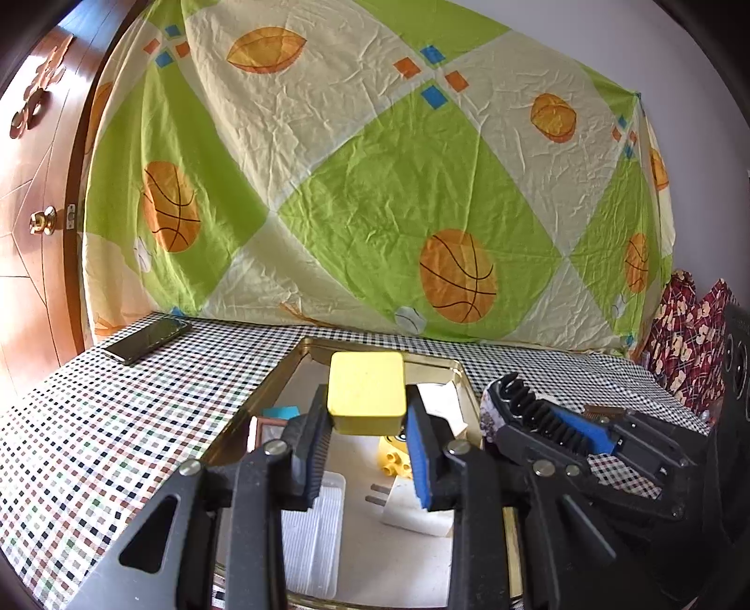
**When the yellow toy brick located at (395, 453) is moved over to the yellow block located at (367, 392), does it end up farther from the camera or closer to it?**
closer

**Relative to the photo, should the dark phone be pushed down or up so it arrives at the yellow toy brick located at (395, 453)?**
down

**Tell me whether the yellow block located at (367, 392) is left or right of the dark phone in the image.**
right

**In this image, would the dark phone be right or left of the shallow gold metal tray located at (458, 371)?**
left

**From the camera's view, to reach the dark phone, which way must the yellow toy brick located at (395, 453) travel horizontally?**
left

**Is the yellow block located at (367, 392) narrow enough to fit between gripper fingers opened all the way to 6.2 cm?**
yep

